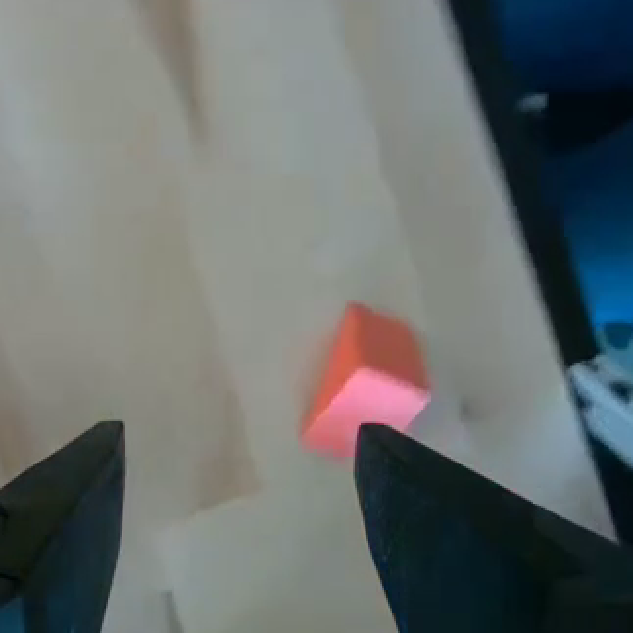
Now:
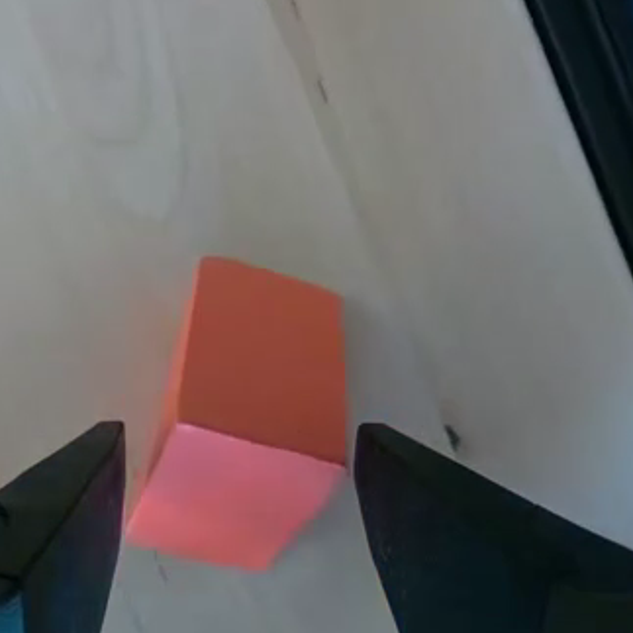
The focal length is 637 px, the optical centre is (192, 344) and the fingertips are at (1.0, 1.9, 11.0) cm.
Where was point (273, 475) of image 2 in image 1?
[394, 397]
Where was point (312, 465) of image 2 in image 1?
[417, 393]
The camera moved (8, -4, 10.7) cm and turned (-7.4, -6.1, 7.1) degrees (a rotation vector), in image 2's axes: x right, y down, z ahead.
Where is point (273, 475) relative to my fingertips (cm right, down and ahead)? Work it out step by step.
Same point in image 1: (394, 397)
Lens distortion: small
Corrected for the turn = (394, 397) rotated by (7.4, 6.1, -7.1) degrees = (472, 284)
Parallax in x = 472 - 273 = 199 px
Pixels from centre = 472 - 192 = 280 px
Depth = (focal length × move right - pixels from centre × move ahead) / parallax = (637 × 8 - 280 × 10.7) / 199 = (5096 - 2996) / 199 = 2100 / 199 = 10.6 cm
Right of the camera = (x - centre x) × depth / focal length = (273 - 192) × 10.6 / 637 = 1.3 cm
Down from the camera = (y - centre y) × depth / focal length = (475 - 344) × 10.6 / 637 = 2.2 cm
From the fingertips = (right, down, depth) - fingertips = (1.3, 2.2, 10.6) - (1.0, 1.9, 11.0) = (0.3, 0.3, -0.4) cm
Between the fingers? yes
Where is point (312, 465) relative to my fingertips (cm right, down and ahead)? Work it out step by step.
Same point in image 1: (417, 393)
Lens distortion: small
Corrected for the turn = (417, 393) rotated by (7.4, 6.1, -7.1) degrees = (496, 277)
Parallax in y = 277 - 465 = -188 px
Pixels from centre = 277 - 344 = -67 px
Depth = (focal length × move down - pixels from centre × move ahead) / parallax = (637 × (-4) - (-67) × 10.7) / (-188) = (-2548 - (-716.9)) / (-188) = -1831.1 / (-188) = 9.7 cm
Right of the camera = (x - centre x) × depth / focal length = (312 - 192) × 9.7 / 637 = 1.8 cm
Down from the camera = (y - centre y) × depth / focal length = (465 - 344) × 9.7 / 637 = 1.8 cm
From the fingertips = (right, down, depth) - fingertips = (1.8, 1.8, 9.7) - (1.0, 1.9, 11.0) = (0.8, -0.1, -1.3) cm
Between the fingers? yes
